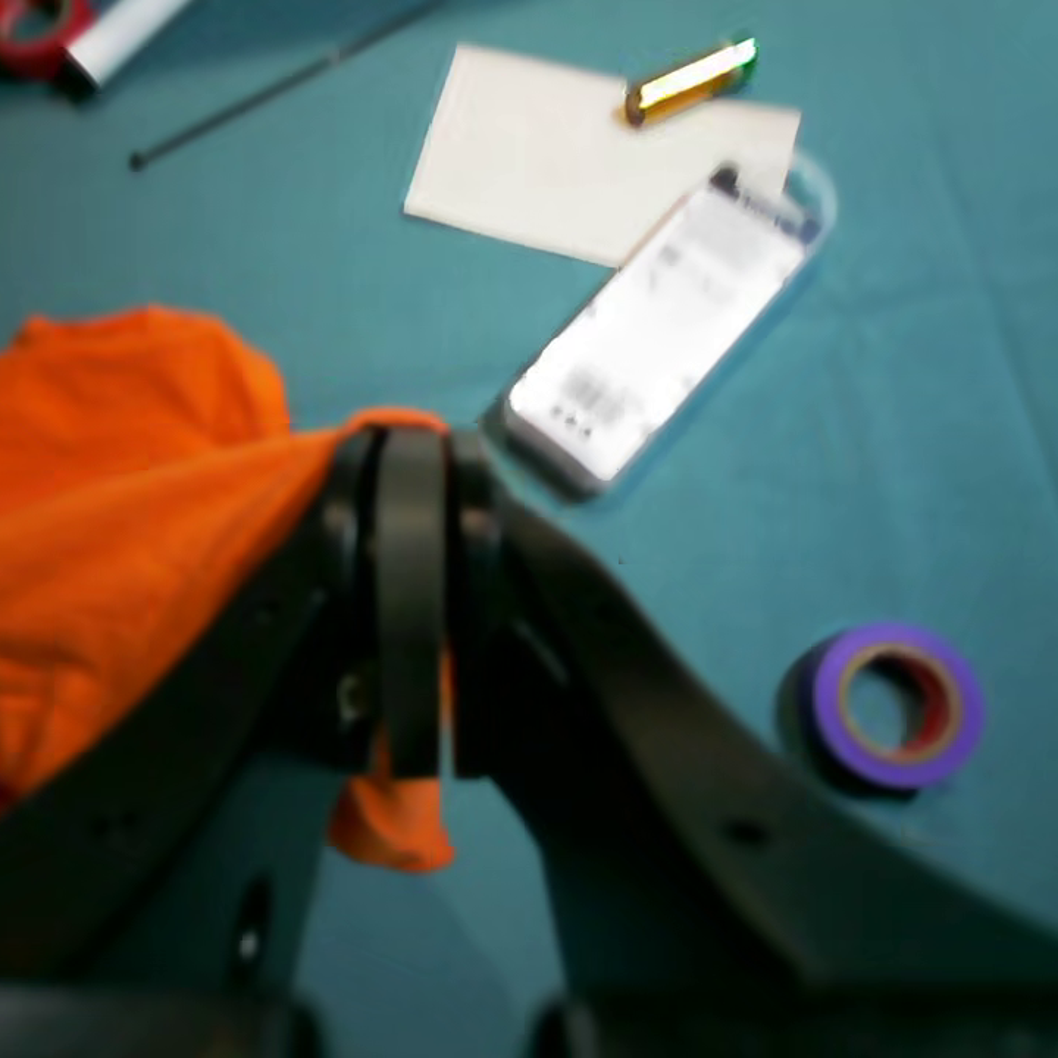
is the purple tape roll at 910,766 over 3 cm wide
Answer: Yes
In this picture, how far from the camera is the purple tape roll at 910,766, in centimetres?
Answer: About 25.1 cm
